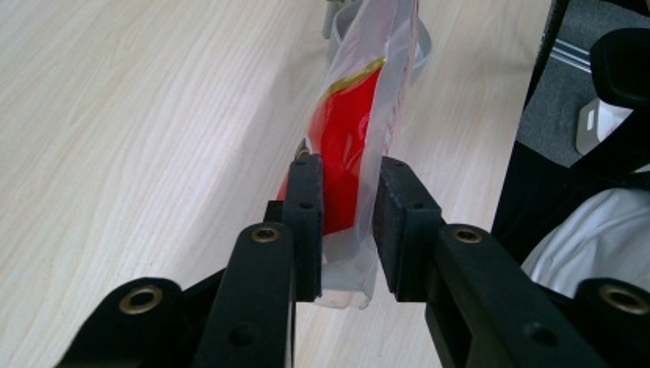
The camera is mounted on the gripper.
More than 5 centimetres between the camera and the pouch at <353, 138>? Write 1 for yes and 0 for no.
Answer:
1
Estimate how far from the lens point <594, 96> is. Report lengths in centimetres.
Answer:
Maybe 116 centimetres.
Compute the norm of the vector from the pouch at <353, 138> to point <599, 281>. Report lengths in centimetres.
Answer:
Best guess: 7 centimetres.
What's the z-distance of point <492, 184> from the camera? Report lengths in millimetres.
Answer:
358 millimetres.
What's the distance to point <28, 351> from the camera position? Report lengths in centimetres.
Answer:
I'd estimate 28 centimetres.
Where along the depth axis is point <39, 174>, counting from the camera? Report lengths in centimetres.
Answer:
32 centimetres from the camera.
